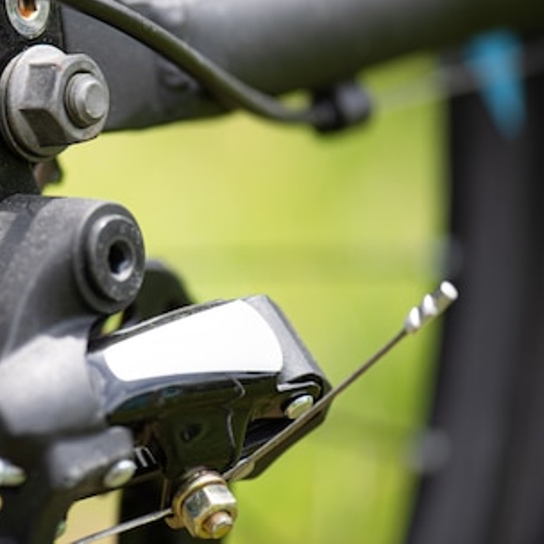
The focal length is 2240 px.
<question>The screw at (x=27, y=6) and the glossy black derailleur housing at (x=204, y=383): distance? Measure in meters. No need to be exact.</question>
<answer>It comes to 0.08 m.</answer>
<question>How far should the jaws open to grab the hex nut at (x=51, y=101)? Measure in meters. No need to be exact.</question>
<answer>Best guess: 0.02 m.</answer>
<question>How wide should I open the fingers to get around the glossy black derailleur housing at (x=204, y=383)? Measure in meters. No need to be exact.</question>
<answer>0.04 m, roughly.</answer>
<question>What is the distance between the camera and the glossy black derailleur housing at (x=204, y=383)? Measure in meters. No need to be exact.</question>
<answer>The glossy black derailleur housing at (x=204, y=383) sits about 0.37 m away.</answer>
